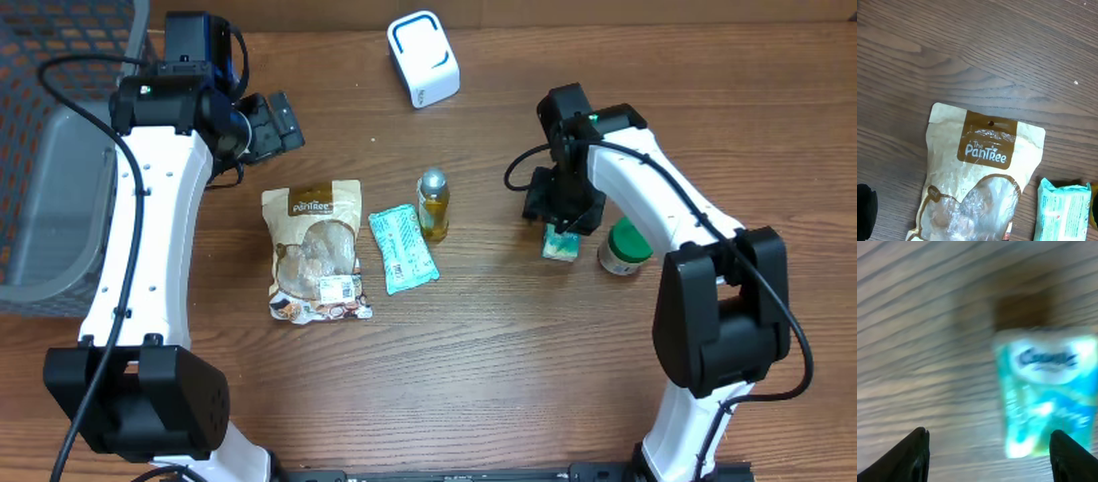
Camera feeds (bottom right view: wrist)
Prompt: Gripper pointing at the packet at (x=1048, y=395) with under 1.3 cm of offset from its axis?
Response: Nope

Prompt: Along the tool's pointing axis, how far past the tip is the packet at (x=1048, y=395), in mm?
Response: 20

